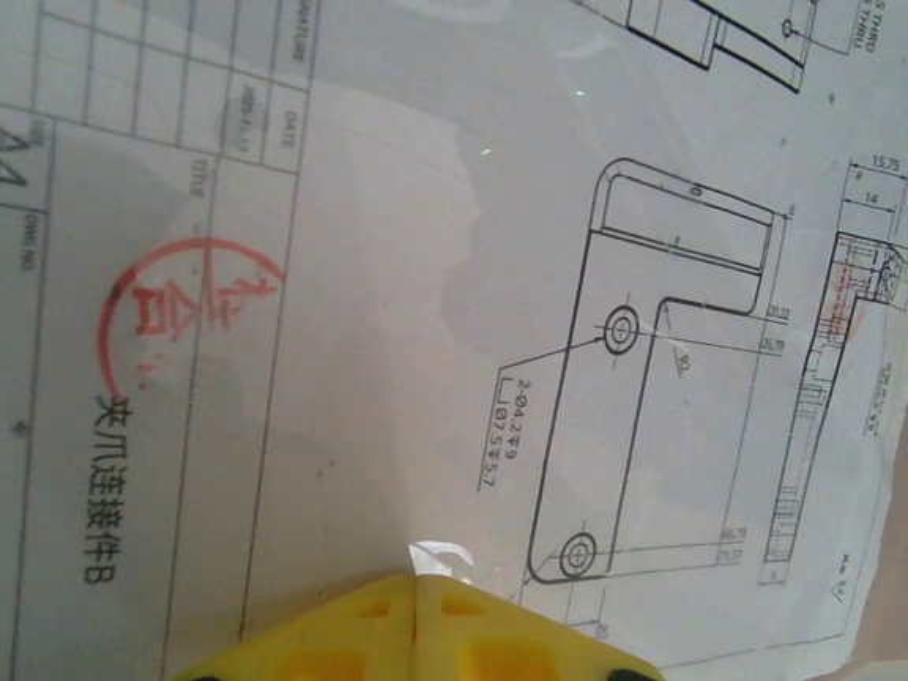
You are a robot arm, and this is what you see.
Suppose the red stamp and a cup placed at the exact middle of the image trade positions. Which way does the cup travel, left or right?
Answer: left
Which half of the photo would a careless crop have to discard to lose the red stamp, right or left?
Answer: left
